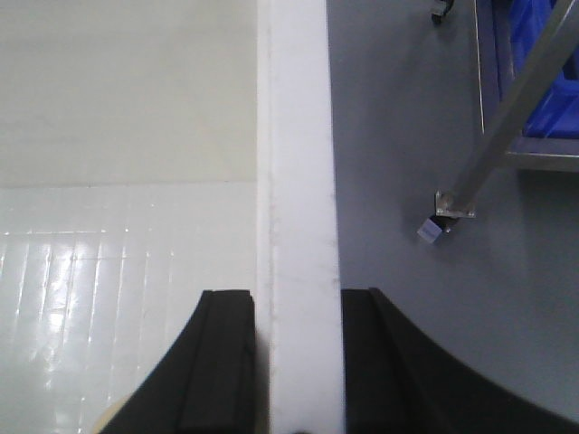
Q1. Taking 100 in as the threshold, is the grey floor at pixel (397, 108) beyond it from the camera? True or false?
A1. false

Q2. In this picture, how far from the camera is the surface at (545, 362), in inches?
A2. Around 42.0 in.

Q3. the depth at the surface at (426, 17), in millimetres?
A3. Close to 1545 mm.

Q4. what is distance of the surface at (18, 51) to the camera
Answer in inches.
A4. Its depth is about 7.5 in.

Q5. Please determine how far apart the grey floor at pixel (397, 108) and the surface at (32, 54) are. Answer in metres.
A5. They're about 1.297 m apart.

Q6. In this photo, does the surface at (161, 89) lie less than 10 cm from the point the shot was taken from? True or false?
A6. false

